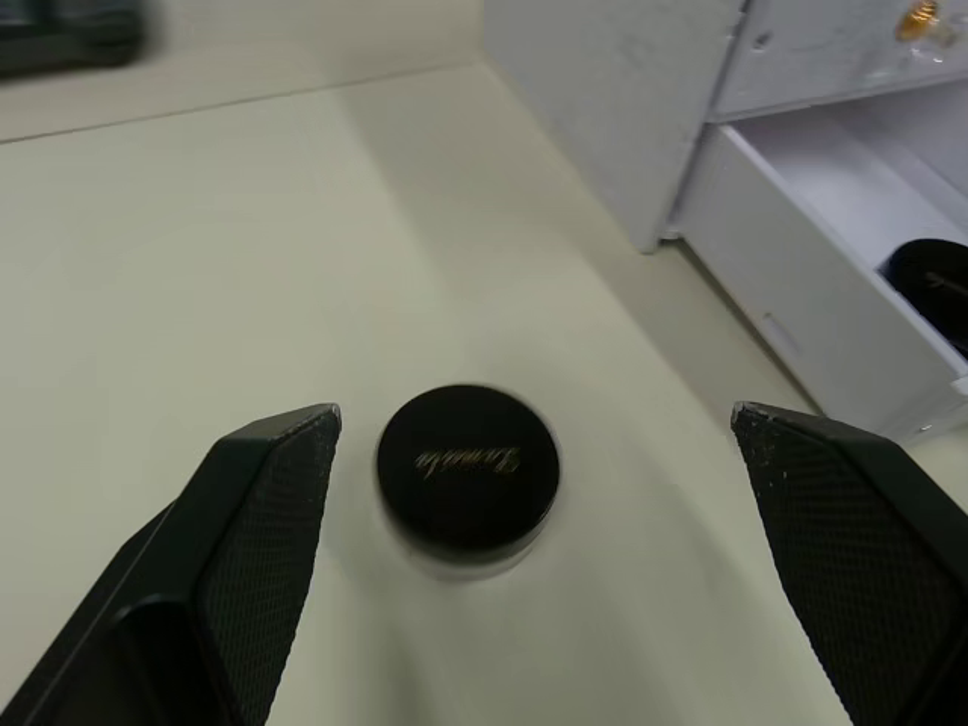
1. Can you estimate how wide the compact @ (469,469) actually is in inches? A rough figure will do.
2 in
